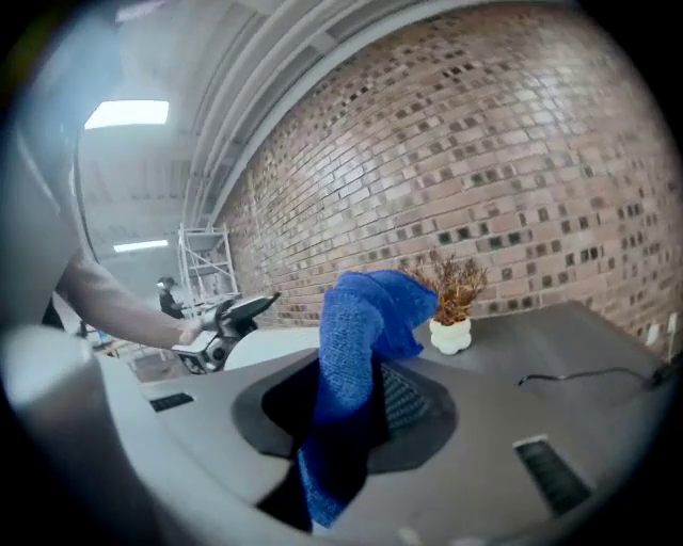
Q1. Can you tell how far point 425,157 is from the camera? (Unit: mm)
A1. ~550 millimetres

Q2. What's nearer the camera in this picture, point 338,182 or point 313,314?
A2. point 338,182

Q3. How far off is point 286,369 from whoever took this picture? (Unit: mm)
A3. ~72 millimetres

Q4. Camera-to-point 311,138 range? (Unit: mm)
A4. ~883 millimetres

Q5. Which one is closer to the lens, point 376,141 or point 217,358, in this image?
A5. point 217,358

